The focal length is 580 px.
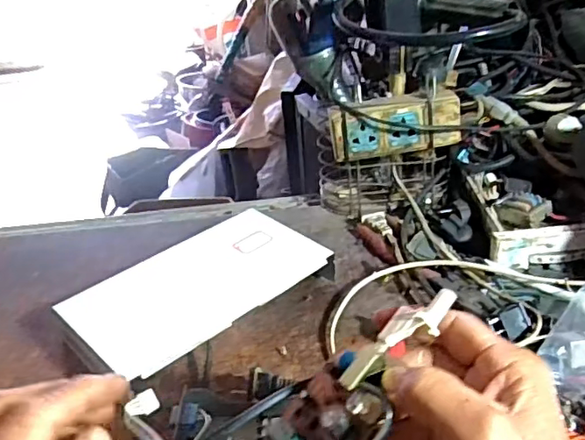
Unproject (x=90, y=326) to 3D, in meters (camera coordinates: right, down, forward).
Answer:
(-0.164, 0.087, 0.485)

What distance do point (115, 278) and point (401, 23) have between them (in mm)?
375

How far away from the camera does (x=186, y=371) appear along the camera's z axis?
19.55 inches

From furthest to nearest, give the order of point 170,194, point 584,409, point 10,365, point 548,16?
1. point 170,194
2. point 548,16
3. point 10,365
4. point 584,409

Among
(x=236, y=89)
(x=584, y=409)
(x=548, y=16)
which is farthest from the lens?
(x=236, y=89)

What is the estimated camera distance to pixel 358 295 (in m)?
0.55

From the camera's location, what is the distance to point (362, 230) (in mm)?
636

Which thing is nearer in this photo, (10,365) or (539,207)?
(10,365)

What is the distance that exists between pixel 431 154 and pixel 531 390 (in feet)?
1.41

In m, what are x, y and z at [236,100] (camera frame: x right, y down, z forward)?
(-0.243, -0.519, 2.539)

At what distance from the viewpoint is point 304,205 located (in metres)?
0.73

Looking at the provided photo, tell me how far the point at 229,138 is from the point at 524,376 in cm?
179.6

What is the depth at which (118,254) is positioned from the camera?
651 millimetres

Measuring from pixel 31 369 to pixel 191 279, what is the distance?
152 millimetres

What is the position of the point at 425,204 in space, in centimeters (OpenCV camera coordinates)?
(15.7, -1.8, 67.4)

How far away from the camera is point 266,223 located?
0.60m

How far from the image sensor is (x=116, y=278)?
54.8 cm

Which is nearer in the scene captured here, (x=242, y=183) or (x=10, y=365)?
(x=10, y=365)

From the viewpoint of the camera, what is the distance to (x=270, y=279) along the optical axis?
1.739 feet

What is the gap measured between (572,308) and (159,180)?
6.619 ft

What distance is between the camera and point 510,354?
274mm

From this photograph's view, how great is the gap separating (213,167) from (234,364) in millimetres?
1555

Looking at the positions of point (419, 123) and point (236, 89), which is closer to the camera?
point (419, 123)
